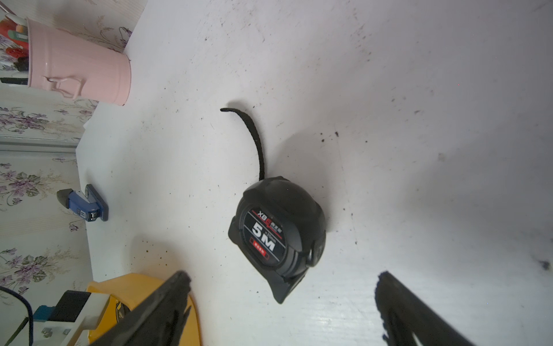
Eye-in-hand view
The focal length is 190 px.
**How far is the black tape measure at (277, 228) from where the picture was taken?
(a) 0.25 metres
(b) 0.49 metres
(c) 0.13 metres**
(c)

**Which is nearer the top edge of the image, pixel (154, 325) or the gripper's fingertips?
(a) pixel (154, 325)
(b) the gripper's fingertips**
(b)

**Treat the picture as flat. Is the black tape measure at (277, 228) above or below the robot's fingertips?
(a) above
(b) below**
(a)

